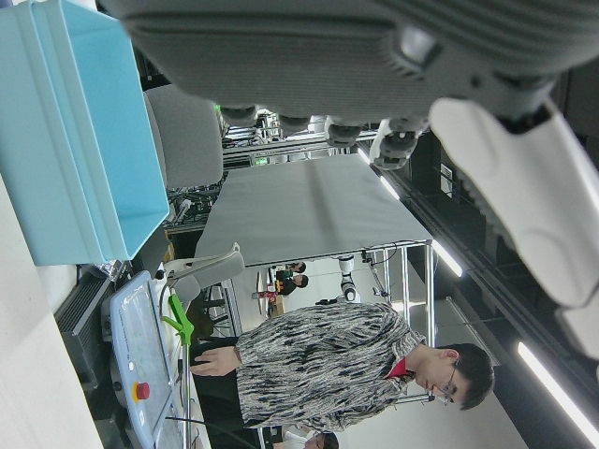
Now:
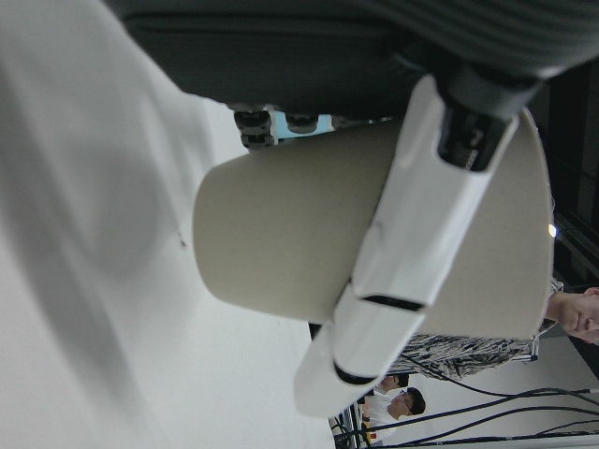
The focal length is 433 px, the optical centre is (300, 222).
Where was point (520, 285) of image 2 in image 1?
out of view
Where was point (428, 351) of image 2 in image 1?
[301, 409]
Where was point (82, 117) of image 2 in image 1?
out of view
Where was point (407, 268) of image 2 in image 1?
out of view
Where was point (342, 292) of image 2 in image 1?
out of view
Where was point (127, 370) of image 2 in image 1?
out of view
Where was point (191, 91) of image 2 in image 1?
on the gripper
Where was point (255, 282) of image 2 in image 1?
out of view
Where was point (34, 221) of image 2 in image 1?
out of view
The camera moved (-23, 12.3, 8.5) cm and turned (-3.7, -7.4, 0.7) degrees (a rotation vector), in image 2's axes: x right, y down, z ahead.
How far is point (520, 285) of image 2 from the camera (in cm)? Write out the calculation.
Match in image 1: out of view, so can't triangulate
Depth by eye ≈ 10.8 cm
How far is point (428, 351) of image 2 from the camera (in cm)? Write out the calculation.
Match in image 1: (301, 409)
Lens distortion: small
Corrected for the turn = (301, 409) rotated by (3.7, 7.4, -0.7) degrees = (359, 378)
Parallax in x = 359 − 428 = -69 px
Pixels from centre = 359 − 300 = 59 px
Depth = (focal length × move right − pixels from centre × move ahead) / parallax = (433 × (-23) − 59 × 8.5) / (-69) = (-9959 − 501.5) / (-69) = -10460.5 / (-69) = 151.6 cm
